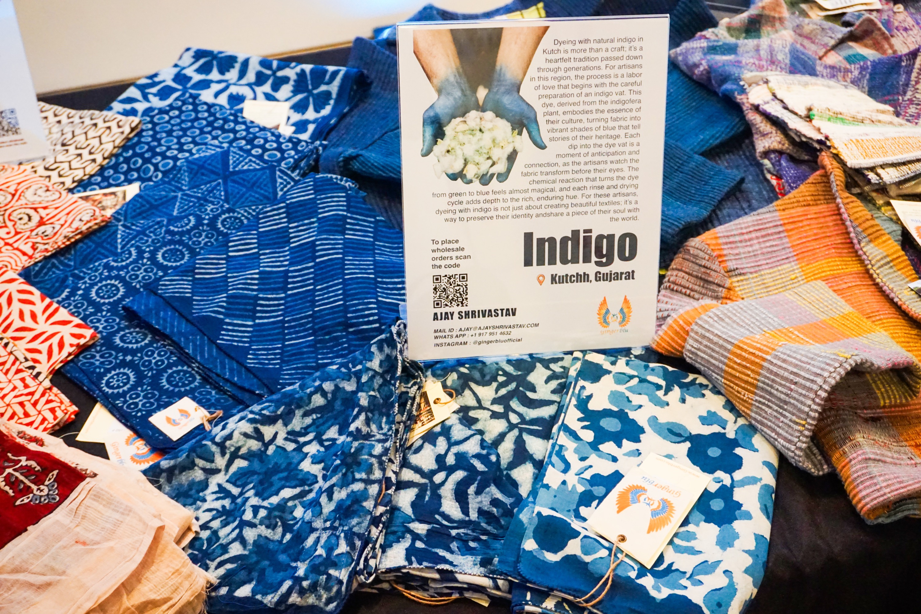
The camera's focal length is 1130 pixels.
Prompt: Does the paper tag with logo near (648, 506) measure less than 7 centimeters from side to side?
A: Yes
B: No
Response: A

Prompt: width of the informational sign near (532, 181)?
A: 43.6 centimeters
B: 89.8 centimeters
C: 10.3 centimeters
D: 21.2 centimeters
Response: D

Prompt: Wider than 55 centimeters? I mean the ajrakh print textile near (142, 263).
A: Yes
B: No
Response: B

Prompt: Who's farther from the camera here, the striped wave print fabric near (284, 288) or the brown twine near (605, 577)?
A: the striped wave print fabric
B: the brown twine
Response: A

Prompt: Who's closer to the camera, the ajrakh print textile near (142, 263) or the paper tag with logo near (648, 506)?
A: the paper tag with logo
B: the ajrakh print textile
Response: A

Prompt: depth from camera for the informational sign near (532, 181)
A: 168.6 centimeters
B: 92.7 centimeters
Response: B

